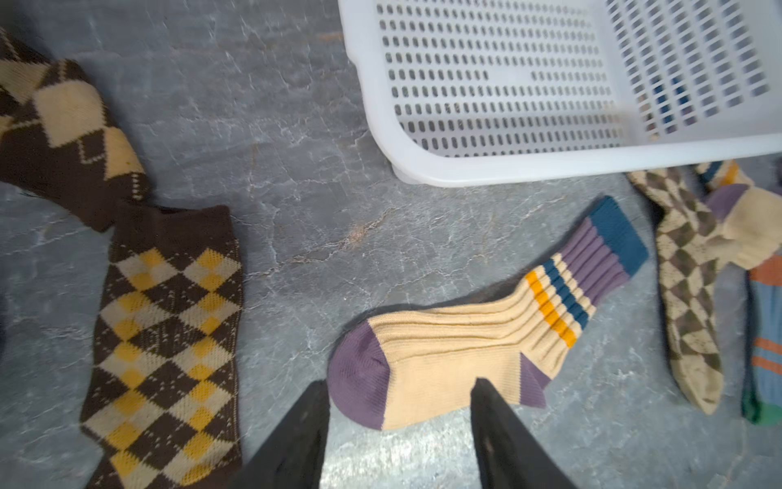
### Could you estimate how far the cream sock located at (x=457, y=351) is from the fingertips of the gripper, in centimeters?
That's about 14.0 cm.

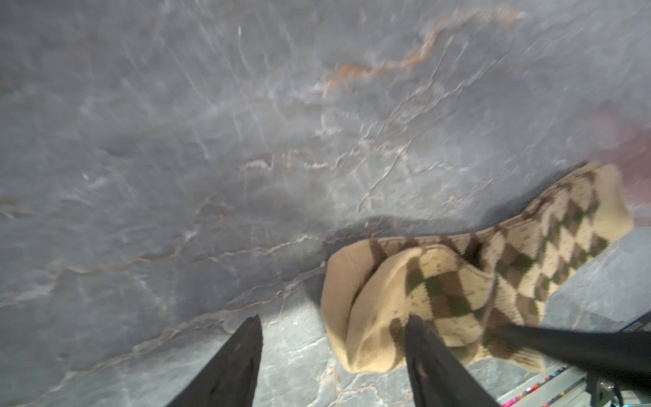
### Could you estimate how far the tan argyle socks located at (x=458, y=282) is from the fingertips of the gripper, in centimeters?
That's about 8.7 cm.

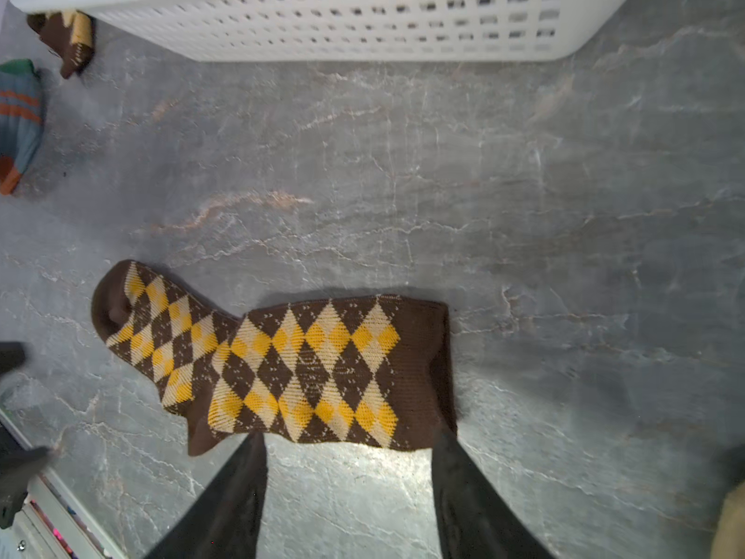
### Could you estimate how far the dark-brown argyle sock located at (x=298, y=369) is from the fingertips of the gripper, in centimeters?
That's about 9.6 cm.

